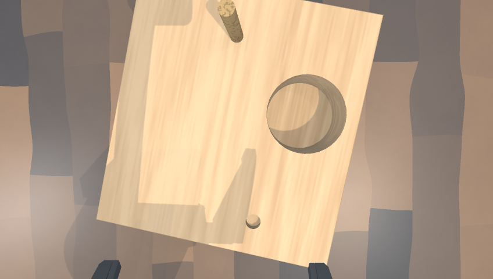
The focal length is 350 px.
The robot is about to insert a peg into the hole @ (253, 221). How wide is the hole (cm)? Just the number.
1.0

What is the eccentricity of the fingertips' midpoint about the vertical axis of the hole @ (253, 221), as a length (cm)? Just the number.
2.0

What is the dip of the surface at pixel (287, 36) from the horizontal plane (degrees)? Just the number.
0

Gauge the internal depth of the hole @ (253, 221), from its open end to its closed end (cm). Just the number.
0.7

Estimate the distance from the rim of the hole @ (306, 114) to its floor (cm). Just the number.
5.2

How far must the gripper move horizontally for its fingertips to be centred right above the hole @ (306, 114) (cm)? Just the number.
6.8

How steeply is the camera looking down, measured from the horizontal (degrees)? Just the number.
85

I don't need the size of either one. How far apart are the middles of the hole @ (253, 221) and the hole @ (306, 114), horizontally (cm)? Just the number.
7.9

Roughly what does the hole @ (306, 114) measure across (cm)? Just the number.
5.2

